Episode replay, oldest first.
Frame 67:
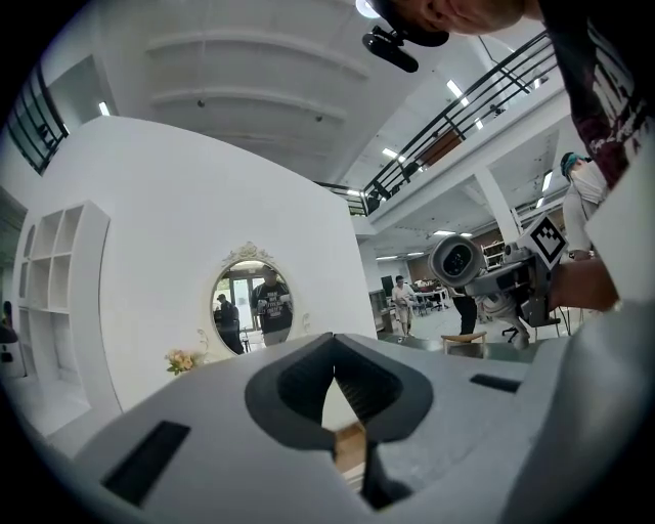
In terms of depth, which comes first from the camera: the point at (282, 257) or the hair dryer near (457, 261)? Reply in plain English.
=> In the comparison between the point at (282, 257) and the hair dryer near (457, 261), the closer to the camera is the hair dryer near (457, 261).
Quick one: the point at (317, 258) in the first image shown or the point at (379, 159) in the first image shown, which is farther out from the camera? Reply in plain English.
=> From the camera's viewpoint, the farther of the point at (379, 159) in the first image shown and the point at (317, 258) in the first image shown is the point at (379, 159) in the first image shown.
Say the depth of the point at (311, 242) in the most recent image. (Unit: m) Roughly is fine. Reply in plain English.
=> The camera's distance to the point at (311, 242) in the most recent image comes out to 1.04 metres.
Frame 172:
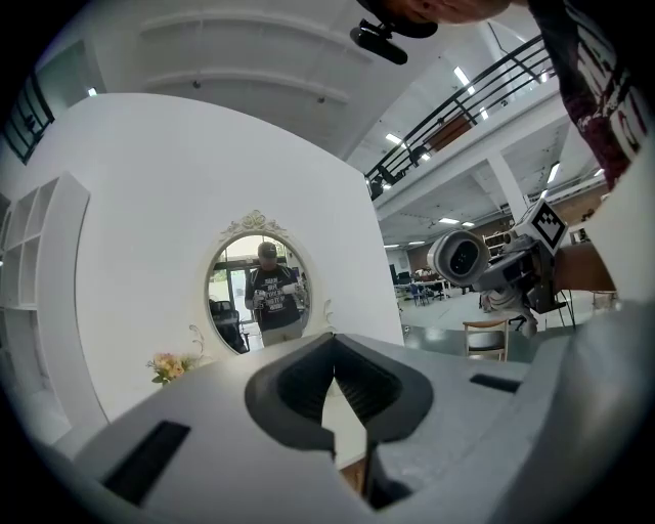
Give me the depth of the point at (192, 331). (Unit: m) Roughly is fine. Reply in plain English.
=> From the viewpoint of this photo, the point at (192, 331) is 0.45 metres away.
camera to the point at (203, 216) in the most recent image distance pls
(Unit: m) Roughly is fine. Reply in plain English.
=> The camera is separated from the point at (203, 216) in the most recent image by 0.54 metres.
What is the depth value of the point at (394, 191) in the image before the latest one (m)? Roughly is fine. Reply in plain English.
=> The depth of the point at (394, 191) in the image before the latest one is 3.41 metres.
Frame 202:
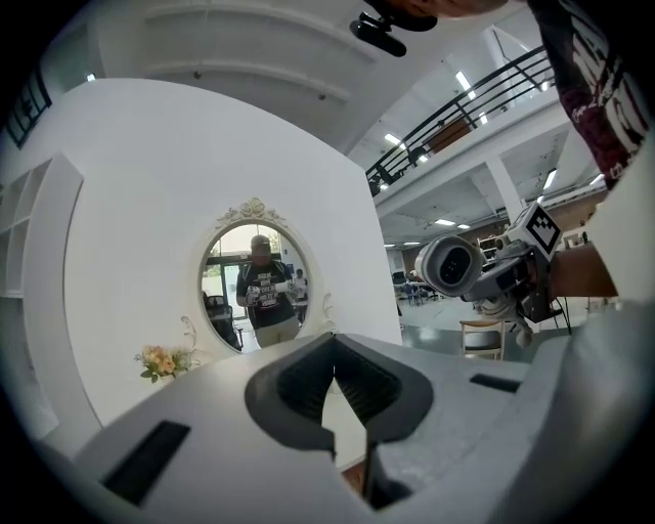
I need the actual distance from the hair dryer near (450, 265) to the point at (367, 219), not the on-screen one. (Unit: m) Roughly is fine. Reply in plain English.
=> As the crow flies, the hair dryer near (450, 265) to the point at (367, 219) is 0.86 metres.
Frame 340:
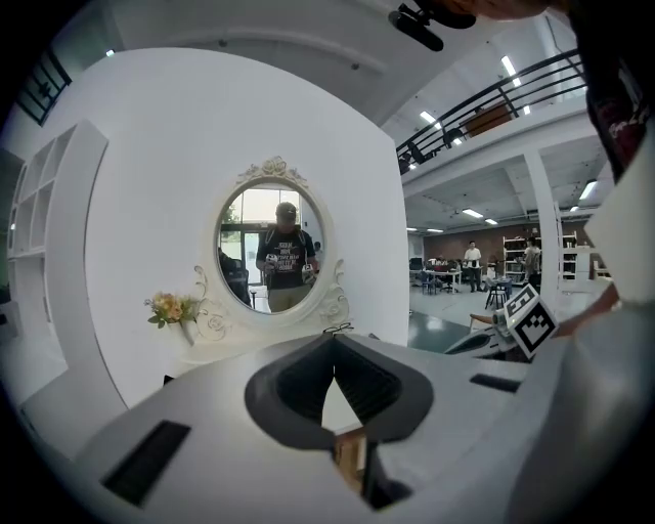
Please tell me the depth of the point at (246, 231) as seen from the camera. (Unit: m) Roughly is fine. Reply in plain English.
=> The camera sees the point at (246, 231) at a depth of 0.58 metres.
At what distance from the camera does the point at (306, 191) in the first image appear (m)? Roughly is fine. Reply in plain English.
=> Seen from the camera, the point at (306, 191) in the first image lies at a depth of 1.15 metres.
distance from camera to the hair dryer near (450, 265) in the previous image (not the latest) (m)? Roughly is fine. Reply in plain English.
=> In camera coordinates, the hair dryer near (450, 265) in the previous image (not the latest) has a depth of 0.16 metres.
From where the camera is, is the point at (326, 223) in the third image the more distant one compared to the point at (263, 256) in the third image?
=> yep
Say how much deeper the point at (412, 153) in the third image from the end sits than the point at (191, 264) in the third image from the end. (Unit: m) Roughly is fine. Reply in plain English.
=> The front-to-back separation from the point at (191, 264) in the third image from the end back to the point at (412, 153) in the third image from the end is 1.94 metres.
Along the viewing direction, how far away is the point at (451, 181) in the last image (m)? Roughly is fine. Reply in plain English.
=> The scene depth at the point at (451, 181) in the last image is 2.21 metres.
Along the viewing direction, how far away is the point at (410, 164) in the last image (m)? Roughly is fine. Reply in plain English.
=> The camera's distance to the point at (410, 164) in the last image comes out to 3.09 metres.
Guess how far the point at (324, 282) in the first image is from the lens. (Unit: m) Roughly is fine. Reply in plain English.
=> The range from the camera to the point at (324, 282) in the first image is 1.00 metres.
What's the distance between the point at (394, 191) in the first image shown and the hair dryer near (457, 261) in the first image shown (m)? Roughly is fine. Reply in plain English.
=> The Euclidean distance from the point at (394, 191) in the first image shown to the hair dryer near (457, 261) in the first image shown measures 3.89 metres.
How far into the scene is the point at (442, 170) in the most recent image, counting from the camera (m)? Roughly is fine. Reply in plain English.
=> From where the picture was taken, the point at (442, 170) in the most recent image is about 2.21 metres away.
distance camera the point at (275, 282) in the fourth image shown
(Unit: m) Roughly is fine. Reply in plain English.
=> Looking through the camera, the point at (275, 282) in the fourth image shown is about 0.63 metres away.
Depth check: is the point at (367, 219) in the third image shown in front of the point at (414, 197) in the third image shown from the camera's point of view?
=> yep
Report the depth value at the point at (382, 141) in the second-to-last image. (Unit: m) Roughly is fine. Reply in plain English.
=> The range from the camera to the point at (382, 141) in the second-to-last image is 4.21 metres.
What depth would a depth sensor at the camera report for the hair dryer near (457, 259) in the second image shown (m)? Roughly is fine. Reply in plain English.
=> The distance from the camera to the hair dryer near (457, 259) in the second image shown is 0.17 metres.
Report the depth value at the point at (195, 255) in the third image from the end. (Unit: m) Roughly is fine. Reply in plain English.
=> From the lens, the point at (195, 255) in the third image from the end is about 0.51 metres away.
